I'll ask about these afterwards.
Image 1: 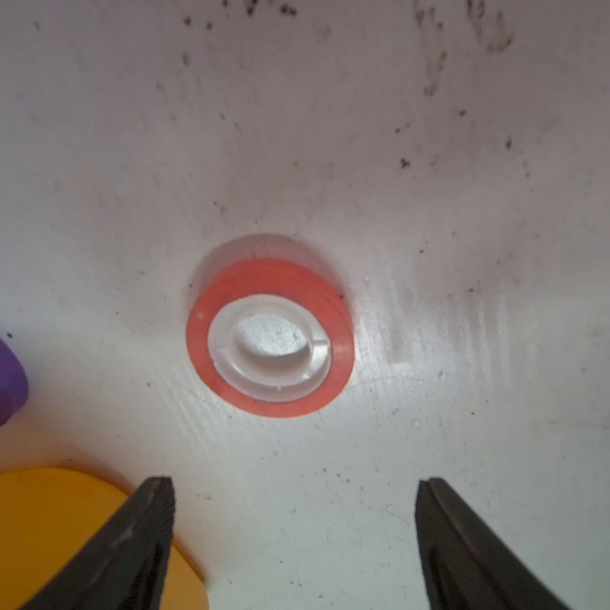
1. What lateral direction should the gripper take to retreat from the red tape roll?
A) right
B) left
A
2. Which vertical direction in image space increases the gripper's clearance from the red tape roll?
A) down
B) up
A
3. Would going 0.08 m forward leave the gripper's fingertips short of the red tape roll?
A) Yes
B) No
B
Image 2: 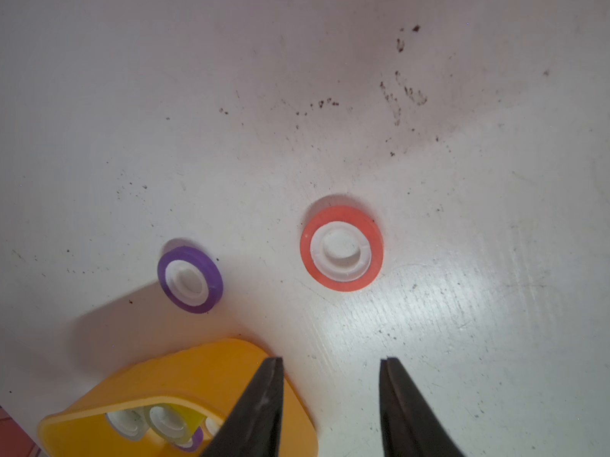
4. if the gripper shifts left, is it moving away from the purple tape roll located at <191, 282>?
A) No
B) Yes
A
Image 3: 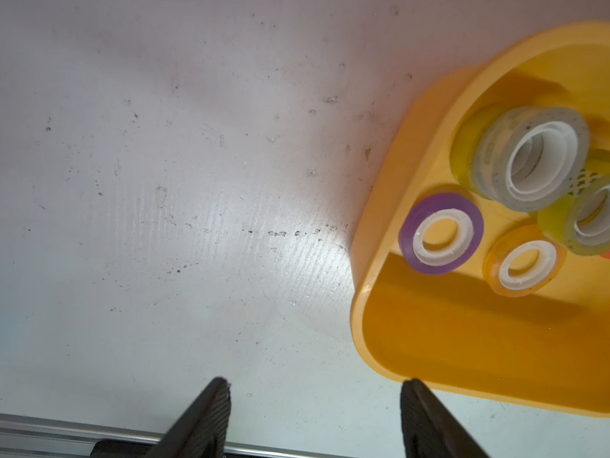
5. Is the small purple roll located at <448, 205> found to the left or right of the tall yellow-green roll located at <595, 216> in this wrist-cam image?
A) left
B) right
A
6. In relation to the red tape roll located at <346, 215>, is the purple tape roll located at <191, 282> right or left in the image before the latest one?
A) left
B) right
A
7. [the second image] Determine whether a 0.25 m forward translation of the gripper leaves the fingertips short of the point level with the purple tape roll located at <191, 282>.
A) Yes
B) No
B
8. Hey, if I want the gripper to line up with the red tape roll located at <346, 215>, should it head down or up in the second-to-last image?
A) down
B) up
B
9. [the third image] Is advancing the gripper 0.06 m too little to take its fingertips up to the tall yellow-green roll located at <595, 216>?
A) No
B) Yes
B
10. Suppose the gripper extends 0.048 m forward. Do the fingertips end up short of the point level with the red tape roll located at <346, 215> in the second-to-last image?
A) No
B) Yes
B
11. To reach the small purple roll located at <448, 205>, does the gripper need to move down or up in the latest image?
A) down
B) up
B
